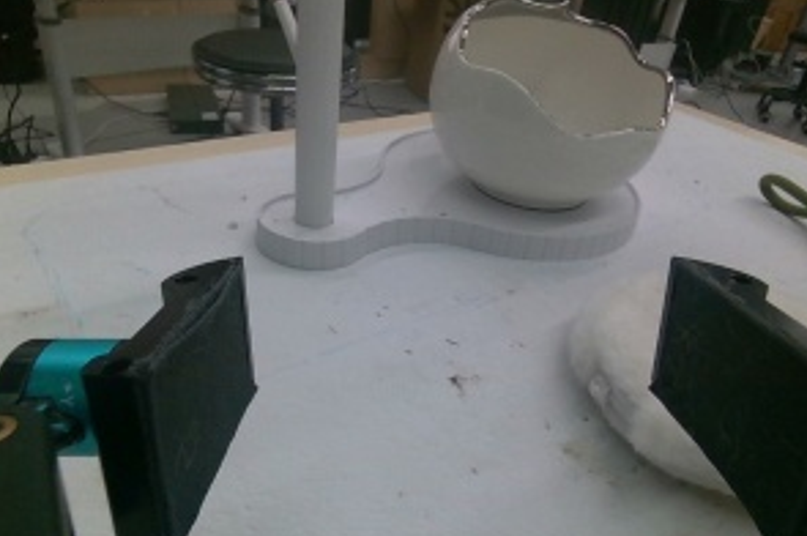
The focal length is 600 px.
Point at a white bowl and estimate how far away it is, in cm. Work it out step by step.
Location: (553, 140)
Opposite edges: (441, 53), (644, 160)
Size in pixels = √((644 − 441)² + (160 − 53)²) = 229 px
Real size ≈ 12.4 cm
Depth = focal length × real size / size in pixels = 600 × 12.4 / 229 = 32.5 cm
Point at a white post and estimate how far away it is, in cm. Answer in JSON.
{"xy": [310, 31], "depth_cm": 25.7}
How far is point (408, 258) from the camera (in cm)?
31.7
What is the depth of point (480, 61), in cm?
35.4
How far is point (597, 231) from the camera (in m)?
0.340
